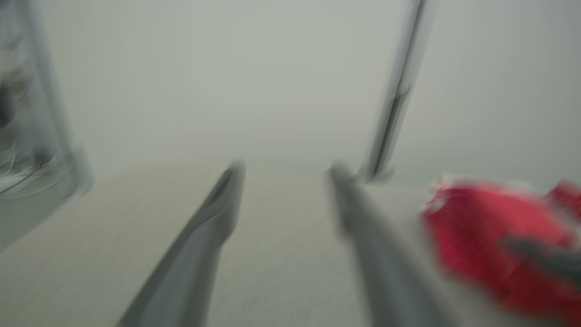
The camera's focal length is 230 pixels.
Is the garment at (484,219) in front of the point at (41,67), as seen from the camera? Yep
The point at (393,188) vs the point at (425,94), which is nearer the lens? The point at (393,188)
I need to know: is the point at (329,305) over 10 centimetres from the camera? Yep
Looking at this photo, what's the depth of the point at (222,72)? 69.1 centimetres
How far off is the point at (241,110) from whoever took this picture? 73.6 centimetres
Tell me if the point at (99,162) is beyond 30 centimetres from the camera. Yep
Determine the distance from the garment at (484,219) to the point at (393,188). 17.9 centimetres
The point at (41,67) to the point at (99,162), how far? 35.1 centimetres
